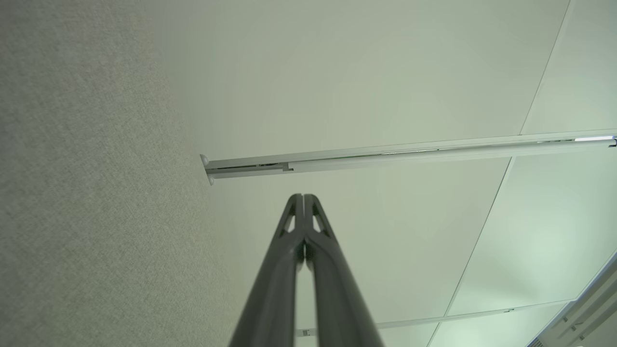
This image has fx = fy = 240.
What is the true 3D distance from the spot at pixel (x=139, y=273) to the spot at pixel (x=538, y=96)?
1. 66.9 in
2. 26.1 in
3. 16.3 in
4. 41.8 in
4.
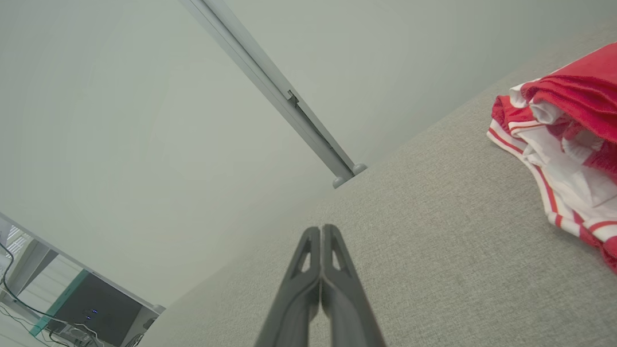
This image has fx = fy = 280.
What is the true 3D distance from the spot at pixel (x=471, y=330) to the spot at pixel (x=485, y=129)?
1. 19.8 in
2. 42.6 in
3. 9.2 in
3.
